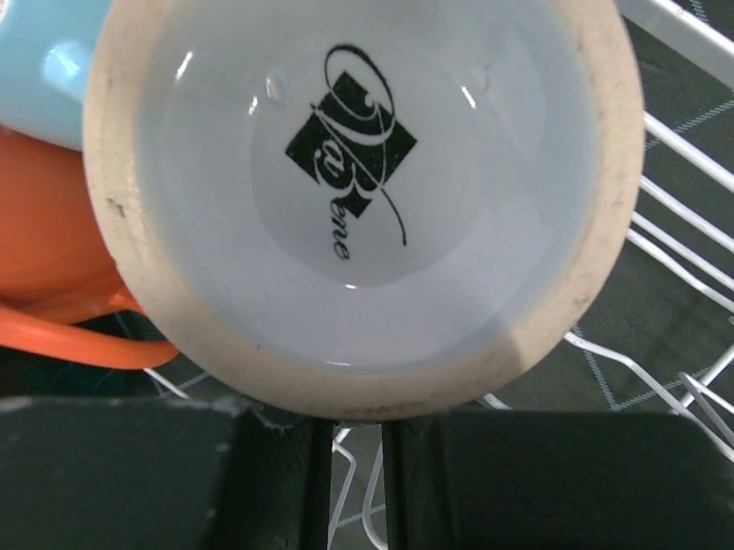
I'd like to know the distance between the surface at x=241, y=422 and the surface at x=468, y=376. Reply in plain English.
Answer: Straight line: 0.050 m.
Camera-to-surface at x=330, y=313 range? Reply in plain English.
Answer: Roughly 0.083 m.
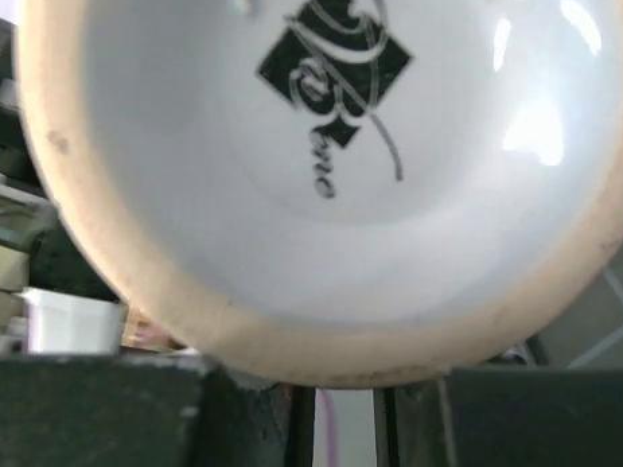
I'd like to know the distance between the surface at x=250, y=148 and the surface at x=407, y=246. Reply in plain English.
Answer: Straight line: 0.030 m.
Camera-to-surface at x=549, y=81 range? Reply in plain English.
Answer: Roughly 0.082 m.
